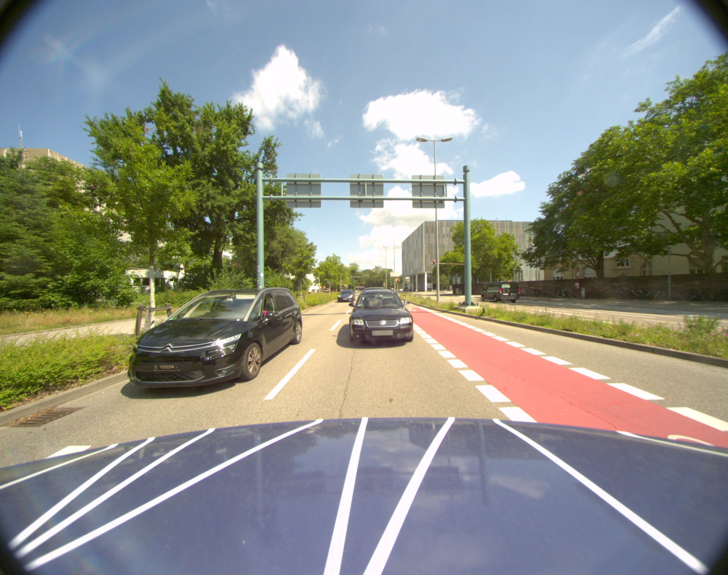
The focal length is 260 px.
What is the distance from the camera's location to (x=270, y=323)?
5.05 m

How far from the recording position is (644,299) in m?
23.7

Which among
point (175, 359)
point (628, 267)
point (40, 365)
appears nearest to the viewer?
point (175, 359)

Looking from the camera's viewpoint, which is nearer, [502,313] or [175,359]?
[175,359]

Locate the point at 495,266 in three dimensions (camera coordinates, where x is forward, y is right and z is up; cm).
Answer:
(5510, 2803, 523)

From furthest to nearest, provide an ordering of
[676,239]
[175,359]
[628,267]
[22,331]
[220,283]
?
[628,267]
[676,239]
[220,283]
[22,331]
[175,359]

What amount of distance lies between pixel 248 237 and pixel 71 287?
11.5m

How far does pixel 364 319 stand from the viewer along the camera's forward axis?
21.9 feet

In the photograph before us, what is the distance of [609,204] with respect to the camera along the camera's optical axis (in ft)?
71.8

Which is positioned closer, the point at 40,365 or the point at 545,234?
the point at 40,365

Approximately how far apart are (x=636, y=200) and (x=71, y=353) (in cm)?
3059

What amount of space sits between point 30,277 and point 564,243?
1551 inches

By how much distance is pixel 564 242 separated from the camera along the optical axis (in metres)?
27.1

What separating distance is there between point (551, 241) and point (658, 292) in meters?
9.48

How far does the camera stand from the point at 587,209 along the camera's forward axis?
26.6 m

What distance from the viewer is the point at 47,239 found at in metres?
12.4

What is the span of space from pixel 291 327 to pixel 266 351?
1.60 meters

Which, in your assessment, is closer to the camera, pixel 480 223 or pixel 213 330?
pixel 213 330

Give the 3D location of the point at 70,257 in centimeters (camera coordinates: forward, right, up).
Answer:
(1240, -1430, 159)

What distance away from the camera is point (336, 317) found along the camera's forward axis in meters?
14.6

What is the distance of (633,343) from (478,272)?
50628mm

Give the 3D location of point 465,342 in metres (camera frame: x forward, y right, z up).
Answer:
(7.28, 2.85, -1.50)

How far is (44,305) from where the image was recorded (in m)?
11.7
